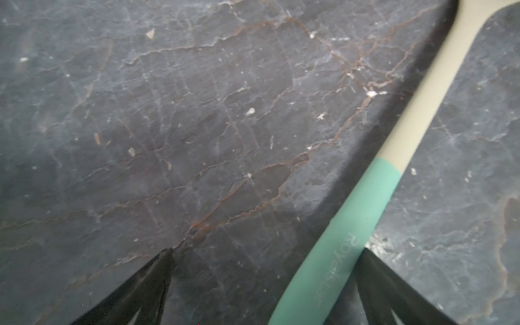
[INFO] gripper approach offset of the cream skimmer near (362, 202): 0.01 m
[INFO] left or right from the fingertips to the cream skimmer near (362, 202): right
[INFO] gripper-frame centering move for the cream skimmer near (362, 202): right 0.05 m, up 0.03 m
